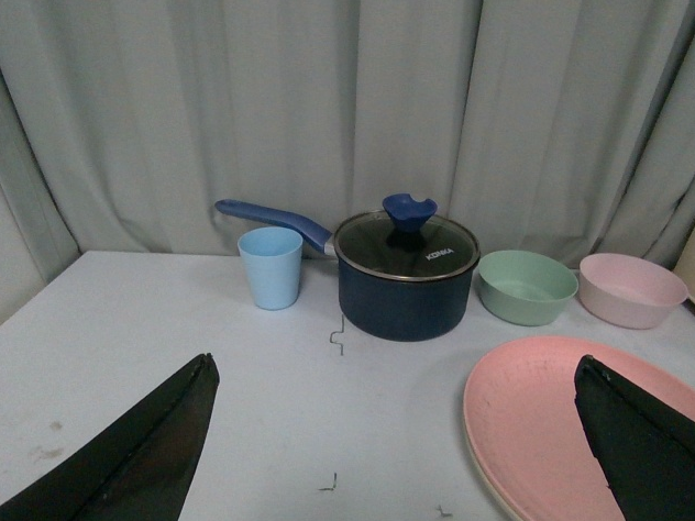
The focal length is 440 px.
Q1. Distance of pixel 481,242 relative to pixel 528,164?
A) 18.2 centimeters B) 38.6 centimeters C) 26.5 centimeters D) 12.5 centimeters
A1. D

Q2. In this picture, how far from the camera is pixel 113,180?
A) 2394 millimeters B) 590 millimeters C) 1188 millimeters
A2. B

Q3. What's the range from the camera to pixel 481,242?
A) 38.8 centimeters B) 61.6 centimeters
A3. B

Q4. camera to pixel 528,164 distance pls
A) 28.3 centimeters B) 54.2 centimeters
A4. B

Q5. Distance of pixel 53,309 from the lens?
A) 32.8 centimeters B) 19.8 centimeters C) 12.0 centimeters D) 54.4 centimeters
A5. D

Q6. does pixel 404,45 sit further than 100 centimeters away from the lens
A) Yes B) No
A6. B

